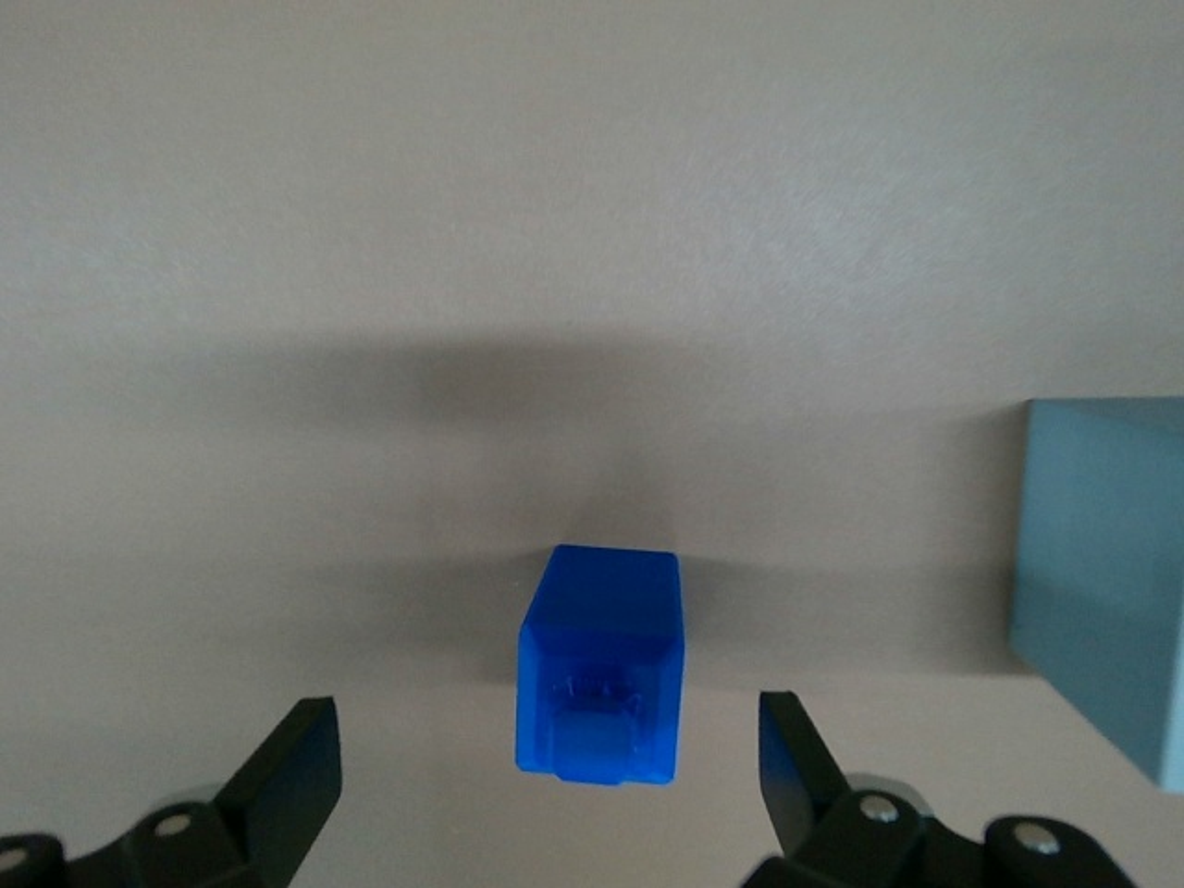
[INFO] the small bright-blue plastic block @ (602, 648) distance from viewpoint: 0.188 metres
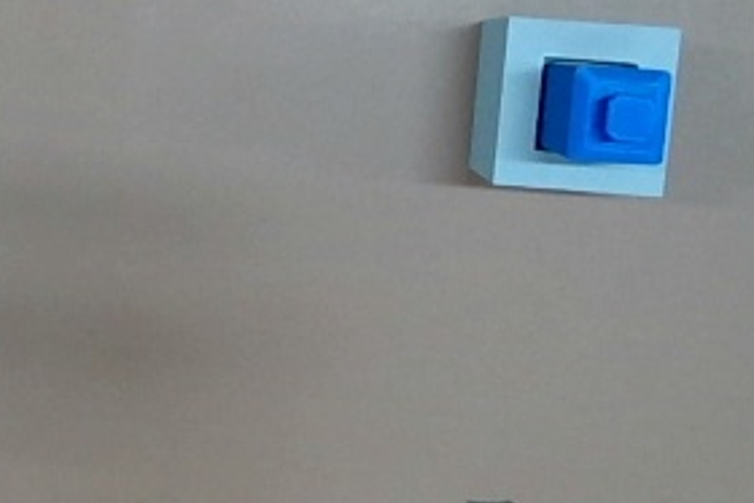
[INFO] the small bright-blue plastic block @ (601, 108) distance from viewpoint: 0.516 metres
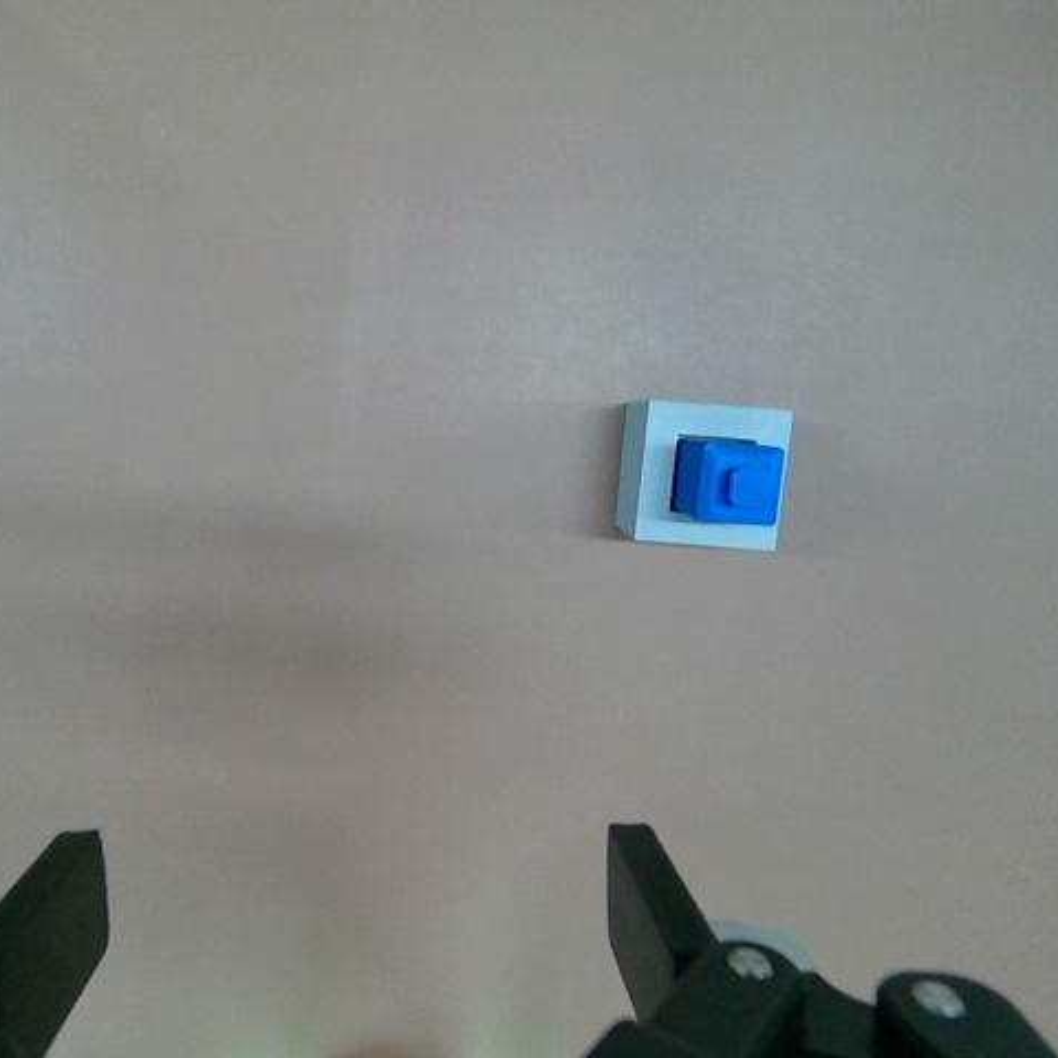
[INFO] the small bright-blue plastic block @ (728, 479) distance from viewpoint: 0.508 metres
